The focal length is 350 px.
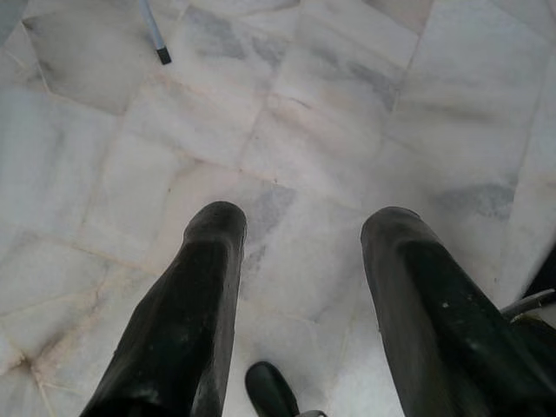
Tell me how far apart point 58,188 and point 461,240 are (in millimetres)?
841

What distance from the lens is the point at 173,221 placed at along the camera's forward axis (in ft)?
2.283

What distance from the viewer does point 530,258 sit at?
0.737 m

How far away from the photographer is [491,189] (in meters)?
0.777

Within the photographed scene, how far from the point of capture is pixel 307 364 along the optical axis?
644mm

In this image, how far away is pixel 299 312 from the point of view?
665 millimetres

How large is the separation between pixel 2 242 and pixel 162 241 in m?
0.306

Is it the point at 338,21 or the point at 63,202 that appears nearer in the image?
the point at 63,202

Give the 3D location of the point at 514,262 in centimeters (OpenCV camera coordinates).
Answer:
(49.8, 10.7, 73.3)

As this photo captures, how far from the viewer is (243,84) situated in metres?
0.778

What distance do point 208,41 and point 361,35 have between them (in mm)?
373

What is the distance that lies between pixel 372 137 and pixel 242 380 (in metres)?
0.565

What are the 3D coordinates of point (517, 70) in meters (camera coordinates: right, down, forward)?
(0.605, -0.360, 0.878)

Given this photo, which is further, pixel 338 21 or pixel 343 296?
pixel 338 21

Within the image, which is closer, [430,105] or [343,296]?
[343,296]

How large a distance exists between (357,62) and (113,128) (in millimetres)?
575

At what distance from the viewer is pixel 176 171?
28.31 inches

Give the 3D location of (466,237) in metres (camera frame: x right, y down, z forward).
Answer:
(0.400, 0.054, 0.740)

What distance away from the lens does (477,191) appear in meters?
0.774

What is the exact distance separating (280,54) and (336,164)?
298mm

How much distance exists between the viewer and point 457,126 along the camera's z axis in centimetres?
81.9
